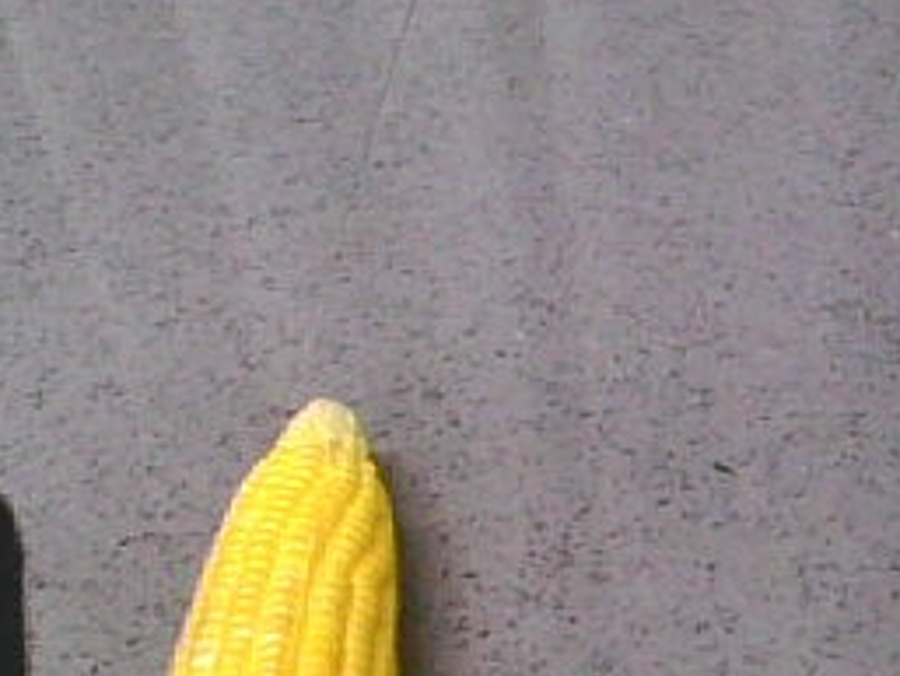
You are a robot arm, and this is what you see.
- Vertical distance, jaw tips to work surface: 235 mm
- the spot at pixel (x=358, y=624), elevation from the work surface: 37 mm
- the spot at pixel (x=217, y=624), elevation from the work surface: 46 mm
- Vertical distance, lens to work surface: 323 mm
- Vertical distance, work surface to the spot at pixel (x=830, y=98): 0 mm
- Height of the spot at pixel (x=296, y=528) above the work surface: 44 mm
